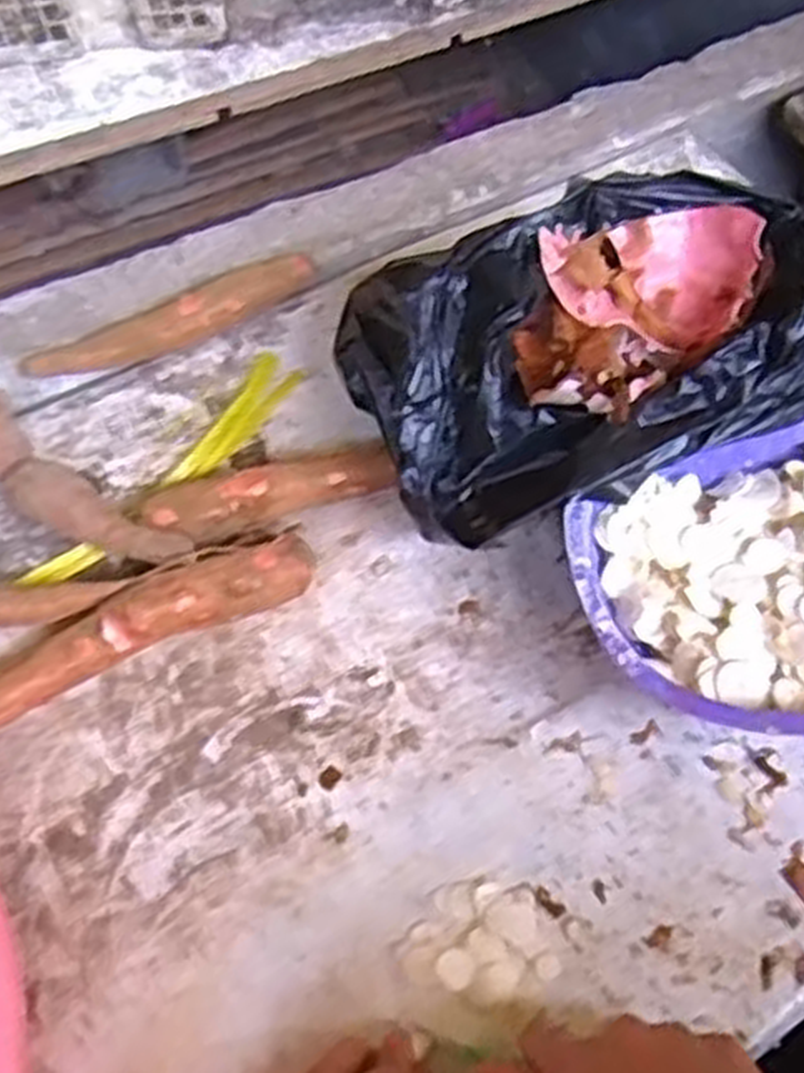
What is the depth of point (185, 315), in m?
0.747
